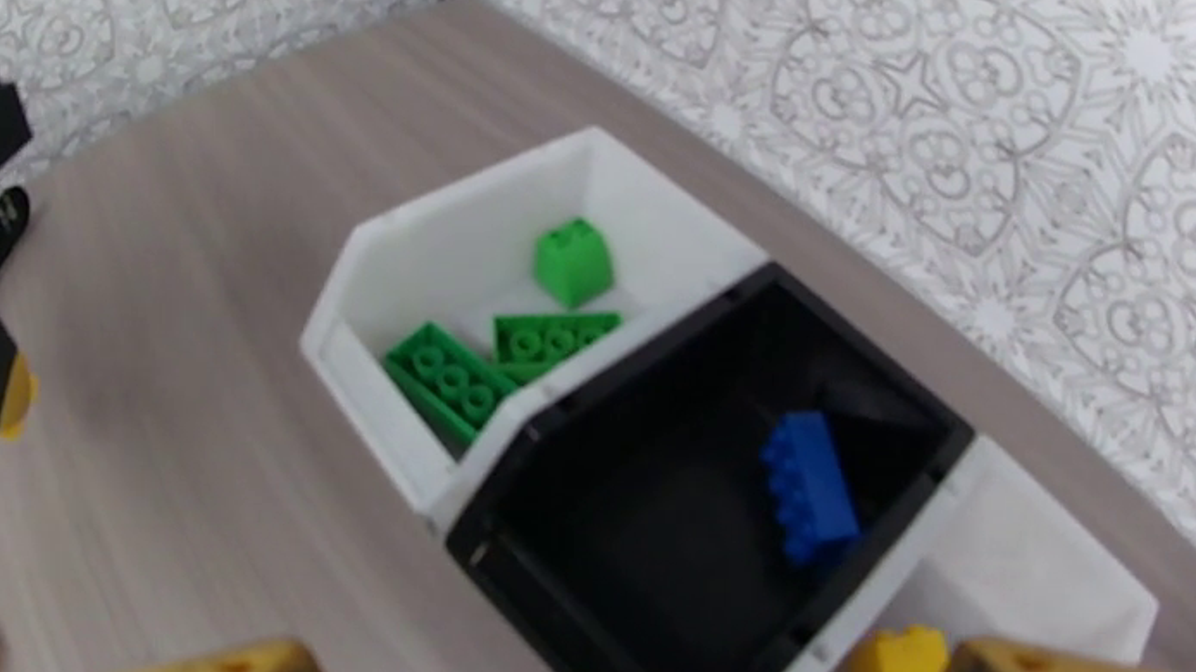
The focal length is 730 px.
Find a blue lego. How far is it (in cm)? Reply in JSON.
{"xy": [817, 517], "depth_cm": 29.1}
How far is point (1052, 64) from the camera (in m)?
0.33
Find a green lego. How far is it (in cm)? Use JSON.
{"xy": [573, 267], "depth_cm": 37.6}
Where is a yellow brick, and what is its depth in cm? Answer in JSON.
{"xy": [895, 667], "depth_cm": 24.8}
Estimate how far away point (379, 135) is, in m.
0.47
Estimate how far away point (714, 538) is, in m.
0.31
